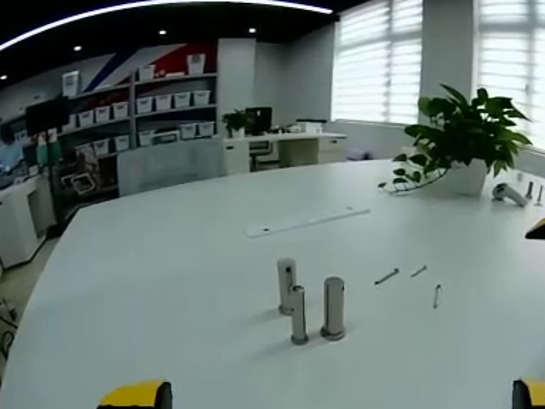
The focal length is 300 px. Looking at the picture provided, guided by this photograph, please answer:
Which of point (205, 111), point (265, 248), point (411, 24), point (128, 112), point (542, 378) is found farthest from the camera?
point (205, 111)

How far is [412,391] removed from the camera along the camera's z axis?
0.198 m

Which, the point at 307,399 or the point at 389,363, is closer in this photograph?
the point at 307,399

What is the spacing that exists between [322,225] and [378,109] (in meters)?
3.336

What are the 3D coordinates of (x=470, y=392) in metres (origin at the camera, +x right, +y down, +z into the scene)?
(0.167, 0.161, 0.178)

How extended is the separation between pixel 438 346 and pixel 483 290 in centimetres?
14.9

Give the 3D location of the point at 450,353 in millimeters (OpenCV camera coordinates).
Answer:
(174, 145, 230)

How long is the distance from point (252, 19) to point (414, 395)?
19.928ft

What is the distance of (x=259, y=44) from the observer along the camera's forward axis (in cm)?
533.4

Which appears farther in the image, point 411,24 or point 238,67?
point 238,67

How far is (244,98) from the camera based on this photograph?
17.506 ft

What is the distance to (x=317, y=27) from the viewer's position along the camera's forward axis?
4.397 m

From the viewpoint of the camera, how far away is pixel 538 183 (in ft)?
3.788

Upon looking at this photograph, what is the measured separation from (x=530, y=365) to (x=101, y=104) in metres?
5.972

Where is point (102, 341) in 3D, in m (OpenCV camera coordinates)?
(-0.213, 0.147, 0.289)

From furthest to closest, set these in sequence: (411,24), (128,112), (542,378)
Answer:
(128,112) > (411,24) > (542,378)

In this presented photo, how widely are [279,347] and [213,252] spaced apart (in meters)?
0.260

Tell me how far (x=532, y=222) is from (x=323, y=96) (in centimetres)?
425.9

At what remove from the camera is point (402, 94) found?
3.060 m

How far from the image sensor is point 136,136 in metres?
4.789

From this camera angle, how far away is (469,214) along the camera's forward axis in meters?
0.636

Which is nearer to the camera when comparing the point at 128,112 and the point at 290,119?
the point at 128,112

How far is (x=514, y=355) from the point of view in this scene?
0.203 metres
